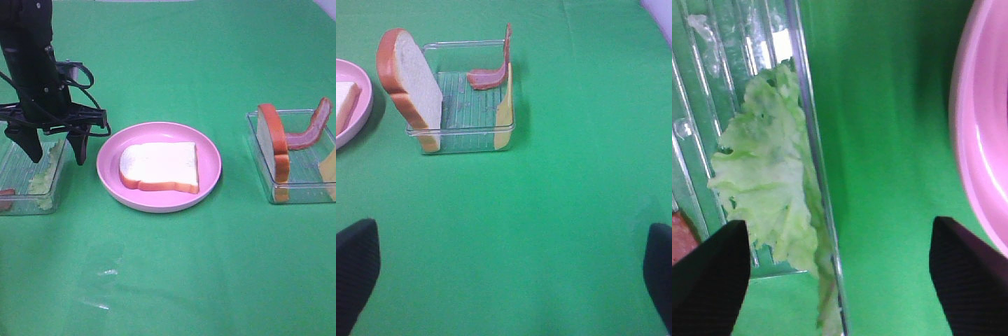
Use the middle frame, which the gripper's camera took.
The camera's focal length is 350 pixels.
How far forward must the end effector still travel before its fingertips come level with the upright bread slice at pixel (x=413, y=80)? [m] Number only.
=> 0.32
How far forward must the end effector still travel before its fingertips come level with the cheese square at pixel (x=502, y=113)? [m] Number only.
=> 0.36
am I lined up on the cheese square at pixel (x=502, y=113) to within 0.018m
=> No
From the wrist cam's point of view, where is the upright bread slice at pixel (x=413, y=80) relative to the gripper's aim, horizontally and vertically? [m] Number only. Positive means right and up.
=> (-0.11, +0.01)
